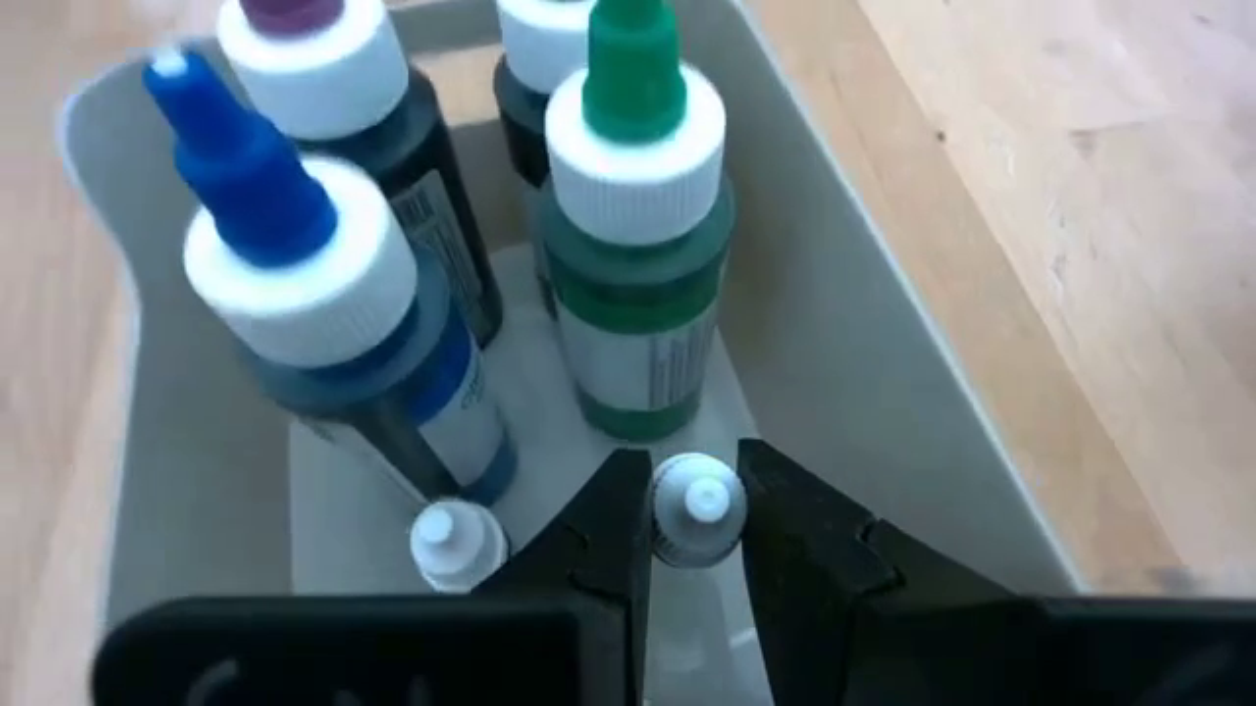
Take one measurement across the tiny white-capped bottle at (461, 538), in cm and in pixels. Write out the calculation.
True span ≈ 1.7 cm
Edge pixels: (418, 571), (492, 516)
Span in pixels = sqrt((492 - 418)^2 + (571 - 516)^2) = 92 px
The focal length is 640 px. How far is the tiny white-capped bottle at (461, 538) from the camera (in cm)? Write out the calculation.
Distance from the camera = focal length * true span / span in pixels = 640 * 1.7 / 92 = 11.8 cm
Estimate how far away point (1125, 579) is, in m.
0.156
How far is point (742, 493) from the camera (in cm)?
9.3
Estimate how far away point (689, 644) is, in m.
0.147
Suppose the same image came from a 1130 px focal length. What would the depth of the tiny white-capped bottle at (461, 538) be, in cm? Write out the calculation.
Distance from the camera = focal length * true span / span in pixels = 1130 * 1.7 / 92 = 20.9 cm
